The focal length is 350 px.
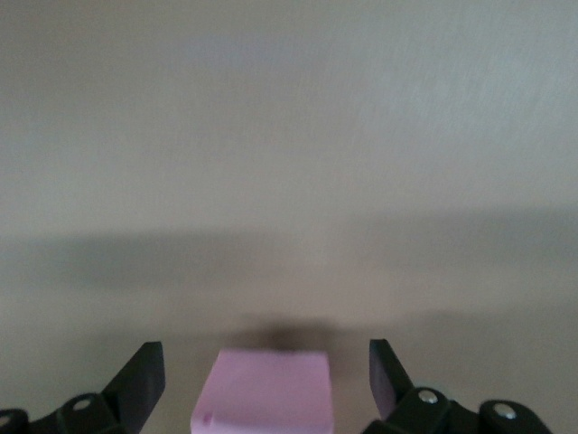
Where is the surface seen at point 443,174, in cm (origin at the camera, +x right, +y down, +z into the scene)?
(8.3, -2.4, 19.0)

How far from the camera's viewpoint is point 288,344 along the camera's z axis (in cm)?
20.9

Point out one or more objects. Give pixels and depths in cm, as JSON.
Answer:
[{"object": "pink block", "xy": [265, 389], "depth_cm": 16.6}]

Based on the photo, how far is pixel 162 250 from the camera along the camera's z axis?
205 mm

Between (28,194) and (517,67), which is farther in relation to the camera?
(28,194)

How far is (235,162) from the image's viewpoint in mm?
195

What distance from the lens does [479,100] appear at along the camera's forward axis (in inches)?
7.25

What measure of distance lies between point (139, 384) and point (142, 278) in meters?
0.09

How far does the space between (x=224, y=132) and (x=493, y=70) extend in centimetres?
14.7

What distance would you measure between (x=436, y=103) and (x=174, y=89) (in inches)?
5.60

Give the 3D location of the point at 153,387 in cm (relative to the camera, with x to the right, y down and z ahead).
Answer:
(-5.4, 6.7, 13.7)

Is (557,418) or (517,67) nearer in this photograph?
(517,67)

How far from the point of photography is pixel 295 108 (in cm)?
19.0

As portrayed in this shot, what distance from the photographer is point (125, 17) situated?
18.7 cm

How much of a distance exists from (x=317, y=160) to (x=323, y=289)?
7.4 cm

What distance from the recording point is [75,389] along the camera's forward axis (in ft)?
0.72

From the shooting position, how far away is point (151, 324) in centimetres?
21.1

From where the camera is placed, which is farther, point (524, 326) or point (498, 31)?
point (524, 326)
